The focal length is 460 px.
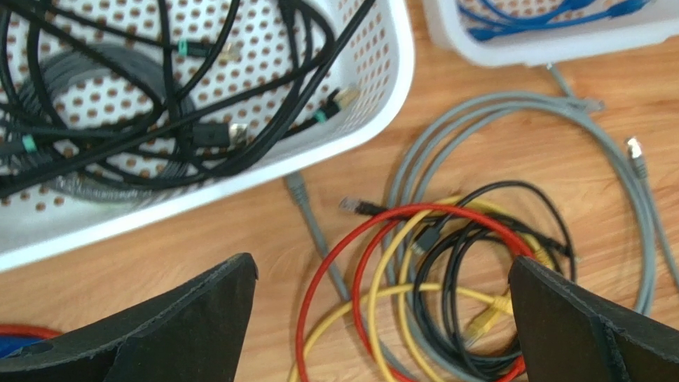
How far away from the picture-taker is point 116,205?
1.125ft

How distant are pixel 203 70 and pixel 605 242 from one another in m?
0.398

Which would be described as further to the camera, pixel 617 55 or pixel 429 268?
pixel 617 55

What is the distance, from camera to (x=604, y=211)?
16.98 inches

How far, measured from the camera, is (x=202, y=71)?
0.355m

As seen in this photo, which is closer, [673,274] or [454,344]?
[454,344]

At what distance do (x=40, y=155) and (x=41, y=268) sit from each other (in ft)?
0.266

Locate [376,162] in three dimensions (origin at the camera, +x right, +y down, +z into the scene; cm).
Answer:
(3.3, -2.4, 39.7)

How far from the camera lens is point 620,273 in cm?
42.3

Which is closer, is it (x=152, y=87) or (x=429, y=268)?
(x=152, y=87)

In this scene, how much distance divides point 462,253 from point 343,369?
0.137 m

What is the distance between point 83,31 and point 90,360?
0.349 m

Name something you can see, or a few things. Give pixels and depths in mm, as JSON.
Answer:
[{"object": "basket", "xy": [141, 212], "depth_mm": 278}]

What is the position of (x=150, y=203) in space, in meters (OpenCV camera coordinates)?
(-0.115, 0.008, 0.291)

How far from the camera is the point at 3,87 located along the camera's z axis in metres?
0.320

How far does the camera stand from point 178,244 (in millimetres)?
359

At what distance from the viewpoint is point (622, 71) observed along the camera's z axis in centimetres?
46.3

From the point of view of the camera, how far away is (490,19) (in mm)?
420
